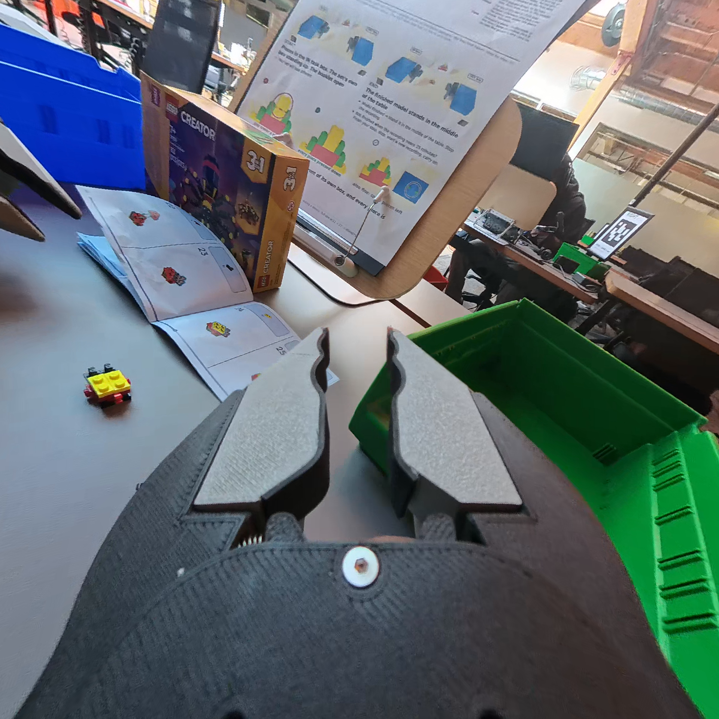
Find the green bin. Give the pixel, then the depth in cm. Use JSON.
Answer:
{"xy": [545, 397], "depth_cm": 38.4}

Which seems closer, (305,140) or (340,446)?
(340,446)

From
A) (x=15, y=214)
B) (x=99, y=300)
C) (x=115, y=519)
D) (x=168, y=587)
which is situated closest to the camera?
(x=168, y=587)

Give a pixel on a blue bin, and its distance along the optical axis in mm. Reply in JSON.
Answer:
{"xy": [70, 112], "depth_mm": 313}

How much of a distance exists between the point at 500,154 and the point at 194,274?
0.321m

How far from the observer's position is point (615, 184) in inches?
185.56

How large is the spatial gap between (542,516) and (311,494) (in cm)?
5.0

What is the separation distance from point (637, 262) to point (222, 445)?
15.766ft

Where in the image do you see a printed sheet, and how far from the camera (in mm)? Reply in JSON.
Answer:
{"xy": [389, 117], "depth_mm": 325}

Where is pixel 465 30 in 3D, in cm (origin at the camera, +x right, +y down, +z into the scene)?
(10.9, -34.0, 31.2)

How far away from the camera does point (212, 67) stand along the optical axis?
3.203 metres

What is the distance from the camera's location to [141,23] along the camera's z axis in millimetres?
2268

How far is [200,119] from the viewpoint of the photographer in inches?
11.15

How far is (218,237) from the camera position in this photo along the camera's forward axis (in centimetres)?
33.0

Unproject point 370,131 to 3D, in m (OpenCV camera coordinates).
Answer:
(0.012, -0.250, 0.331)

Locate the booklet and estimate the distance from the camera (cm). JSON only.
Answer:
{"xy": [187, 284], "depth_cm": 28.1}

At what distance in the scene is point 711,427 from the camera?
267.0 centimetres

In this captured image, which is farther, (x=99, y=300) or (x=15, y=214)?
(x=99, y=300)

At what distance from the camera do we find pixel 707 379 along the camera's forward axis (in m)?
1.388

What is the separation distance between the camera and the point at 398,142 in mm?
322

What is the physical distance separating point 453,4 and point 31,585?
562 millimetres
